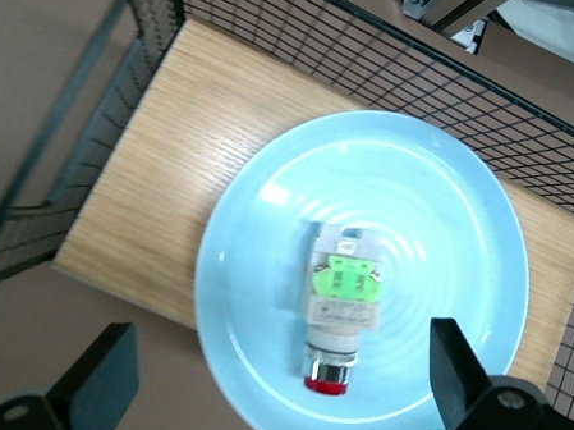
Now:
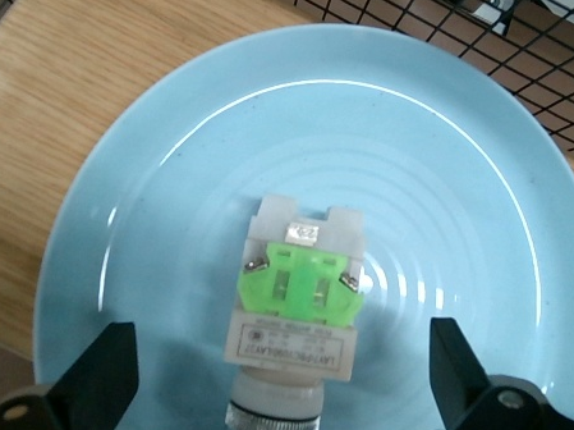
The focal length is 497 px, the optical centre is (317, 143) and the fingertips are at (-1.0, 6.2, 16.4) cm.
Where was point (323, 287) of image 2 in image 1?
[361, 280]
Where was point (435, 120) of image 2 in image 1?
[424, 165]
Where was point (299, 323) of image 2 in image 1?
[348, 301]
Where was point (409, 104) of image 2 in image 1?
[408, 155]
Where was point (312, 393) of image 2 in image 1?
[355, 338]
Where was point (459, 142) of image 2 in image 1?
[440, 179]
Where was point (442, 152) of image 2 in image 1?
[429, 186]
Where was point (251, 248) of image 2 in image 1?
[317, 258]
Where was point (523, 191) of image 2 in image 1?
[479, 211]
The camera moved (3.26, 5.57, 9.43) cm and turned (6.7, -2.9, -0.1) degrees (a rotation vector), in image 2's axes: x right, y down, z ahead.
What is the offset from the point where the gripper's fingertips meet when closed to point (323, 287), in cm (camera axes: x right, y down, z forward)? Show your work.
Match in image 1: (361, 280)
Lens distortion: small
With the camera's turn undone = (361, 280) rotated by (-6.7, 2.9, 0.1) degrees = (389, 346)
Parallax in x = 389 - 323 = 66 px
Pixels from centre = 389 - 317 = 72 px
Depth = (focal length * move right - pixels from centre * move ahead) / parallax = (497 * 3.26 - 72 * 9.43) / 66 = (1620.22 - 678.96) / 66 = 941.26 / 66 = 14.3 cm
Right of the camera = (x - centre x) * depth / focal length = (323 - 317) * 14.3 / 497 = 0.2 cm
Down from the camera = (y - centre y) * depth / focal length = (287 - 143) * 14.3 / 497 = 4.1 cm
Offset = (right, down, depth) - fingertips = (0.2, 4.1, 14.3) - (-1.0, 6.2, 16.4) = (1.2, -2.1, -2.1) cm
Between the fingers? no
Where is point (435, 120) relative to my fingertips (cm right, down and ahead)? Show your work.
Match in image 1: (424, 165)
Lens distortion: small
With the camera's turn undone = (424, 165) rotated by (-6.7, 2.9, 0.1) degrees = (452, 225)
Parallax in y = 225 - 120 = 105 px
Pixels from centre = 225 - 143 = 82 px
Depth = (focal length * move down - pixels from centre * move ahead) / parallax = (497 * 5.57 - 82 * 9.43) / 105 = (2768.29 - 773.26) / 105 = 1995.03 / 105 = 19.0 cm
Right of the camera = (x - centre x) * depth / focal length = (435 - 317) * 19.0 / 497 = 4.5 cm
Down from the camera = (y - centre y) * depth / focal length = (120 - 143) * 19.0 / 497 = -0.9 cm
Offset = (right, down, depth) - fingertips = (4.5, -0.9, 19.0) - (-1.0, 6.2, 16.4) = (5.5, -7.1, 2.6) cm
Between the fingers? no
